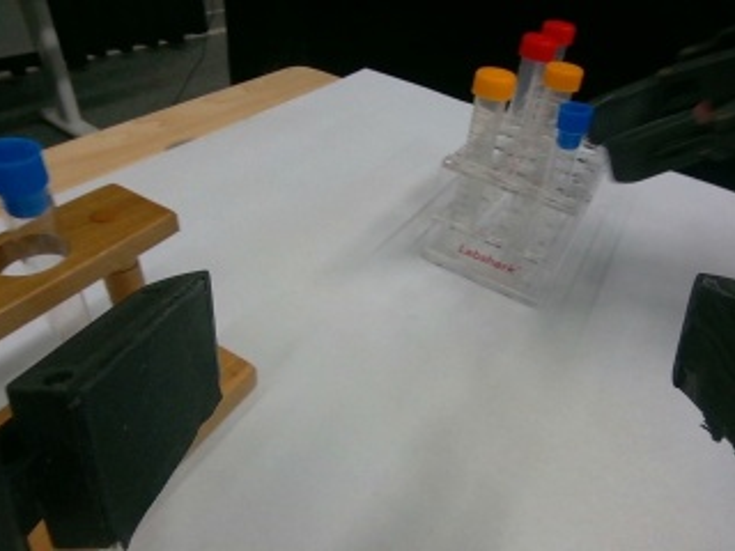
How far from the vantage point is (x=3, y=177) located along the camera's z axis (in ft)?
0.48

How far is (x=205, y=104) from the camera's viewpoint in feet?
1.71

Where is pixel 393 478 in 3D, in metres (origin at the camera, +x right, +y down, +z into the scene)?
(0.011, 0.086, 0.211)

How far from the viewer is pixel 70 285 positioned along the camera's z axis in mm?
169

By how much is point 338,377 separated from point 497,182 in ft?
0.45

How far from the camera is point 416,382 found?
0.823ft

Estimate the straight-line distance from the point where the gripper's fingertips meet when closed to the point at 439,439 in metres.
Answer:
0.13

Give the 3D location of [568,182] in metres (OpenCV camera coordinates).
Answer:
(0.118, -0.055, 0.285)

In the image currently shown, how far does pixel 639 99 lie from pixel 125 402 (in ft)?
0.92

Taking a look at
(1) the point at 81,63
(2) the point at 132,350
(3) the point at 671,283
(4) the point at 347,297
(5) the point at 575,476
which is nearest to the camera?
(2) the point at 132,350

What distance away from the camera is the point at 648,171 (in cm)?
23.2

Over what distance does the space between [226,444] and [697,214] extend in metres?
0.41

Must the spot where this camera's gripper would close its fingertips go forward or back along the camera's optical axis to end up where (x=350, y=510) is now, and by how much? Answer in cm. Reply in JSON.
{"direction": "forward", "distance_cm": 8.7}

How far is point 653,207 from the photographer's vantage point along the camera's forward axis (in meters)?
0.41

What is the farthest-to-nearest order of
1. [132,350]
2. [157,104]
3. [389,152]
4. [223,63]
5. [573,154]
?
[223,63] → [157,104] → [389,152] → [573,154] → [132,350]

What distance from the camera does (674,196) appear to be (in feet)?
1.40

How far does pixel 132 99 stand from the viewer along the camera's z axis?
74.57 inches

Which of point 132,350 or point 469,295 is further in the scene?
point 469,295

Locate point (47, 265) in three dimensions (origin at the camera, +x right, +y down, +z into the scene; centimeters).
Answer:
(-10.6, -0.3, 17.1)

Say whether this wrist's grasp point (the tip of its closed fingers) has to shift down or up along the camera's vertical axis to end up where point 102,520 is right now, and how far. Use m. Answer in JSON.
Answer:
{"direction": "down", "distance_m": 0.023}

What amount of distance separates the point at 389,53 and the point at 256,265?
1075 millimetres

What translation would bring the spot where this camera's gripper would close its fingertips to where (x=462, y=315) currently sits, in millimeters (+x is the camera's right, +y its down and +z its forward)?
(39, 16, 178)

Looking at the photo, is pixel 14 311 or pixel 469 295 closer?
pixel 14 311

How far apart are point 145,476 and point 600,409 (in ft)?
0.77

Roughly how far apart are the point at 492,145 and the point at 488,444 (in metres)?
0.16

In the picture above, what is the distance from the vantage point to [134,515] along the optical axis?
69mm

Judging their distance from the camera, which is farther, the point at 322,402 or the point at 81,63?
the point at 81,63
